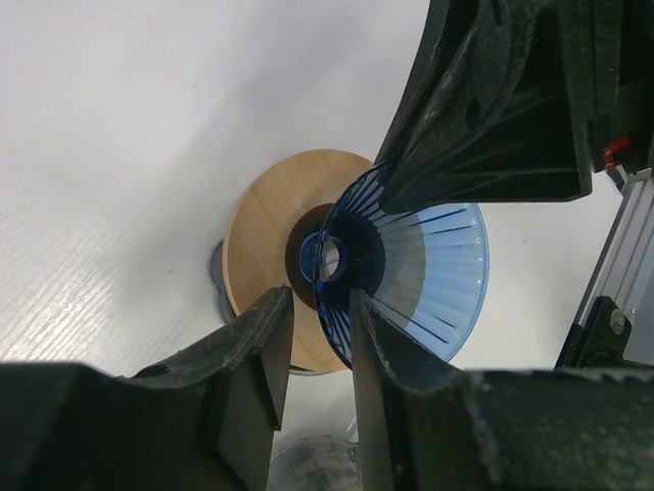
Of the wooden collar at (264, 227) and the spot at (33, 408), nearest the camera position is the spot at (33, 408).
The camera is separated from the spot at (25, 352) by 22.8 cm.
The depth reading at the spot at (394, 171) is 16.2 cm.
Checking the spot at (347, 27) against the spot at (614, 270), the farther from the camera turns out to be the spot at (614, 270).
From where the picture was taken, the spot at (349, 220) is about 18.6 cm away.
